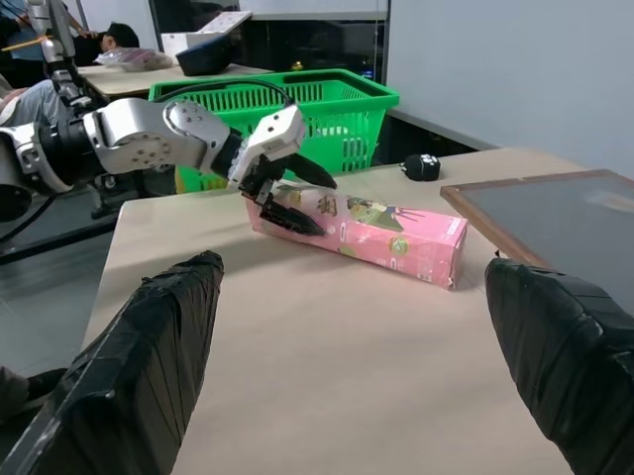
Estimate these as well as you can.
The estimated distance from point 322,289 to the box located at 376,232 is 8.1cm.
The box located at 376,232 is at a depth of 40.0cm.
Judging by eye, point 136,267 is 45.2cm from the camera.
Looking through the camera, point 158,225 is about 54.6cm away.
The depth of point 322,289 is 40.3cm.
Looking through the camera, point 151,157 is about 38.1cm away.
Point 101,164 appears at a camera distance of 36.9cm.
The depth of point 467,239 is 47.0cm.
